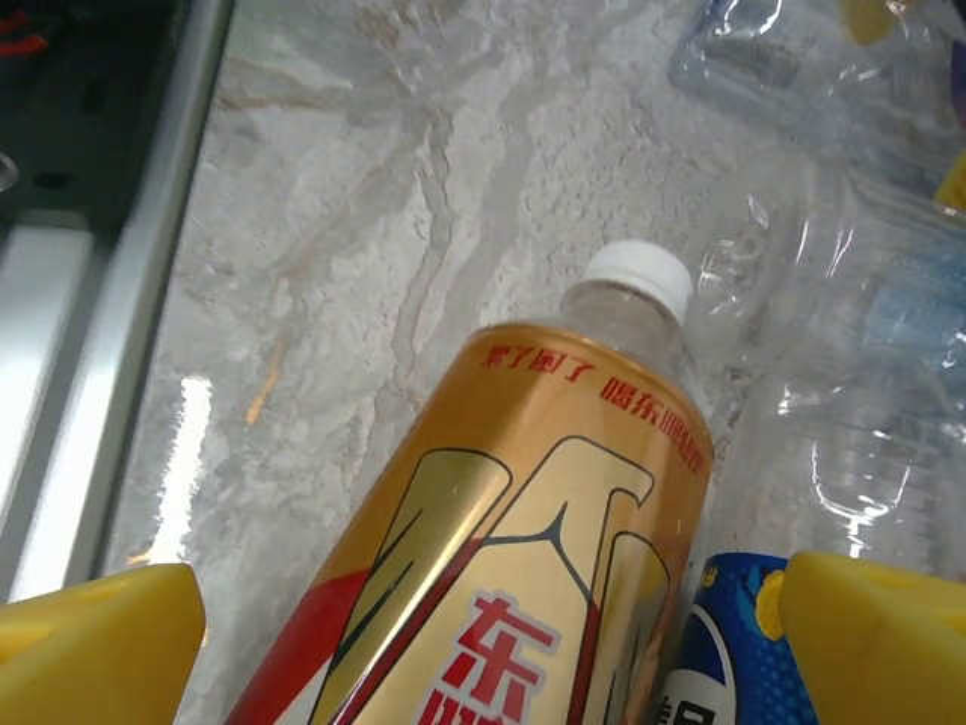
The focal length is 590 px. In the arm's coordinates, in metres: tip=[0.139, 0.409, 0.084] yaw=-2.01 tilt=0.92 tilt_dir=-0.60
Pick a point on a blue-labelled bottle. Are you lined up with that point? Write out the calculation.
Blue-labelled bottle: pixel (732, 665)
Going straight down, the gripper lands at: (491, 586)
Gap right in the picture ≈ 0.051 m
Gap up in the picture ≈ -0.012 m
Picture right, in the arm's axes = (cos(yaw), sin(yaw)) = (cos(-2.01), sin(-2.01)) = (-0.425, -0.905)
Picture up, in the arm's axes = (-sin(yaw), cos(yaw)) = (0.905, -0.425)
Move = gap right * picture right + gap up * picture up = 0.051 * (-0.425, -0.905) + (-0.012) * (0.905, -0.425) = (-0.033, -0.041) m
New position = tip + move = (0.139, 0.409) + (-0.033, -0.041) = (0.106, 0.368) m
Distance to move = sqrt((-0.033)^2 + (-0.041)^2) = 0.053 m
Lined up (within 0.02 m)? 0.053 >= 0.02, so no
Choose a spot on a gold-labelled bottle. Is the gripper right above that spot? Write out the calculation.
Gold-labelled bottle: pixel (513, 561)
Going straight down, the gripper lands at: (491, 586)
Gap right in the picture ≈ 0.005 m
Gap up in the picture ≈ 0.004 m
Picture right, in the arm's axes = (cos(yaw), sin(yaw)) = (cos(-2.01), sin(-2.01)) = (-0.425, -0.905)
Picture up, in the arm's axes = (-sin(yaw), cos(yaw)) = (0.905, -0.425)
Move = gap right * picture right + gap up * picture up = 0.005 * (-0.425, -0.905) + 0.004 * (0.905, -0.425) = (0.001, -0.006) m
New position = tip + move = (0.139, 0.409) + (0.001, -0.006) = (0.140, 0.403) m
Distance to move = sqrt(0.001^2 + (-0.006)^2) = 0.006 m
Lined up (within 0.02 m)? 0.006 < 0.02, so yes
